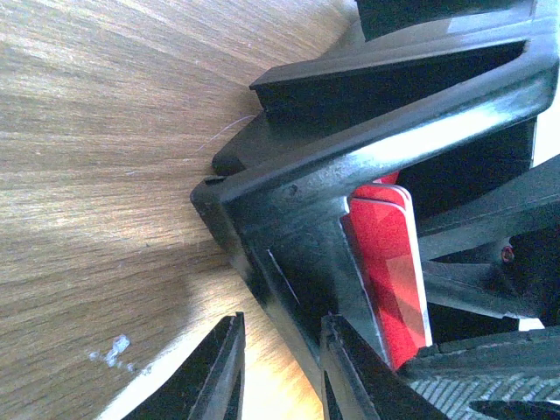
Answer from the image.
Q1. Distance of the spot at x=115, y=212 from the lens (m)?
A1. 0.078

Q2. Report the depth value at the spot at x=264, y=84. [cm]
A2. 10.4

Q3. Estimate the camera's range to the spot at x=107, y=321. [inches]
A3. 3.1

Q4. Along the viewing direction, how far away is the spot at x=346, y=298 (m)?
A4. 0.085

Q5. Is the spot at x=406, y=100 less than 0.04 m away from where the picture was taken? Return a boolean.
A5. False

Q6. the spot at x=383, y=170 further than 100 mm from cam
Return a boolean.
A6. False

